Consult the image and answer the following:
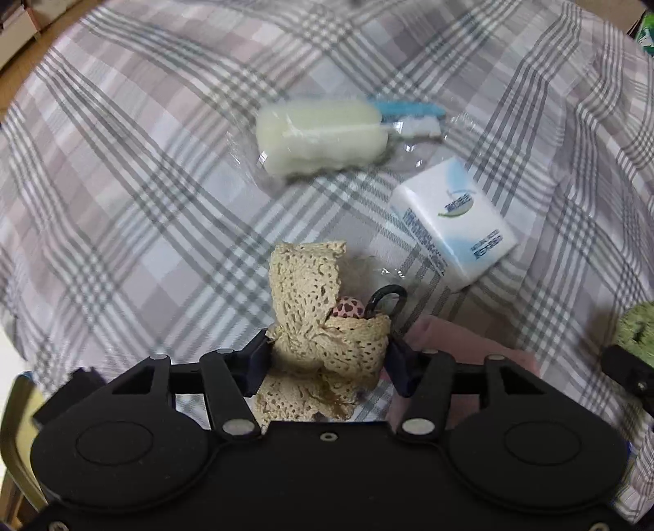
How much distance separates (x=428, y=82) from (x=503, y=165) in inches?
3.94

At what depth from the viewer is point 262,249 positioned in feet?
0.616

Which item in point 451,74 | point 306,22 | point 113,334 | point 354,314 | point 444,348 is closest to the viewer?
point 354,314

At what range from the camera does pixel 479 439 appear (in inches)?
1.98

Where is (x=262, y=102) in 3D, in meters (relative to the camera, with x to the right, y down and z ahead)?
(-0.050, -0.122, 0.199)

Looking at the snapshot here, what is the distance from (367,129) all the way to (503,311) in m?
0.152

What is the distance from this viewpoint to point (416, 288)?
0.183 metres

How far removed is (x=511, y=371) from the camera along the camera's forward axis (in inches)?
3.08

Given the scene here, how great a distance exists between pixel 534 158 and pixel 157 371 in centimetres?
29.6

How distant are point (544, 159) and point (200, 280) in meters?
0.295

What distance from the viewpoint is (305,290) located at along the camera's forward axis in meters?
0.128

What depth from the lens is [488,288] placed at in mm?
184

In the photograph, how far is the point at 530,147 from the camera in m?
0.216

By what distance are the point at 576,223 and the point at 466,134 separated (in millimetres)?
124

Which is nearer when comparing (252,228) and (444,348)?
(444,348)

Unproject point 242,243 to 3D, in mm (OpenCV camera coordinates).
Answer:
(-56, -15, 189)

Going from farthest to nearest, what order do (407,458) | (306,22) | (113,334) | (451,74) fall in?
(451,74) > (306,22) > (113,334) > (407,458)

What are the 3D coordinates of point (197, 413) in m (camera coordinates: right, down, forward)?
(-0.082, 0.090, 0.161)

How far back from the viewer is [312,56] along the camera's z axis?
20.1cm

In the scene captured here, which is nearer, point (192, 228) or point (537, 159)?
point (192, 228)

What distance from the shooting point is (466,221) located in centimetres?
16.5

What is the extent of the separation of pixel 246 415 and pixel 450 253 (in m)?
0.137

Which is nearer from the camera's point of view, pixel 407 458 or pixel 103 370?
pixel 407 458
